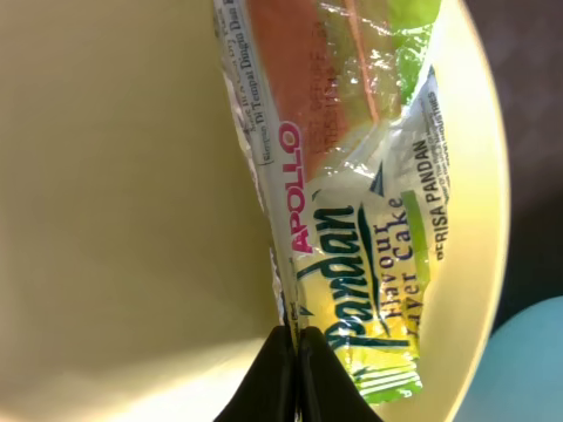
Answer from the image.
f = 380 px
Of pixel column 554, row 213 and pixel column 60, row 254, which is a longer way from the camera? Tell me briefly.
Pixel column 554, row 213 sits farther back.

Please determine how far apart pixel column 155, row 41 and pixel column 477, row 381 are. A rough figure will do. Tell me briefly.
Looks like 14 cm.

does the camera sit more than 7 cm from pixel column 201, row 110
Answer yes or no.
yes

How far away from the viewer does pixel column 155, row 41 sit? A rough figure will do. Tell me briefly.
About 9 cm from the camera.

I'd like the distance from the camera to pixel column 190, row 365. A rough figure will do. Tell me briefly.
Estimated at 10 cm.

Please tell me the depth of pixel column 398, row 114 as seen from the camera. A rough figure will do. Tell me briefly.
Approximately 8 cm.

